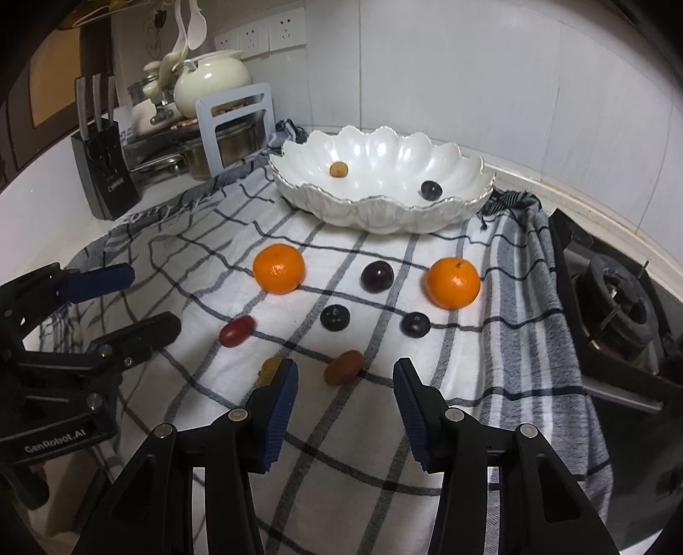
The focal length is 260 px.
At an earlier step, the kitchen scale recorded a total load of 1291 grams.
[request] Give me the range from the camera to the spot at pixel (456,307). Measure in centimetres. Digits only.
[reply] 19.7
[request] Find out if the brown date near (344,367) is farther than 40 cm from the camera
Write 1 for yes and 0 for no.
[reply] 0
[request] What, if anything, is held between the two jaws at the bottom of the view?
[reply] Nothing; the jaws are open.
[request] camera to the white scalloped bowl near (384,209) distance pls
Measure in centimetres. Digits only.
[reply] 20.6
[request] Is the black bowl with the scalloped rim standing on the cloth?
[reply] Yes, but the bowl is white.
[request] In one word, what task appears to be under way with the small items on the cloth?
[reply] Gathering
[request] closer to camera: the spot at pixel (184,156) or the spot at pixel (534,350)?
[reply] spot at pixel (534,350)
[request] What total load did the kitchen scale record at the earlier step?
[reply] 1291 grams
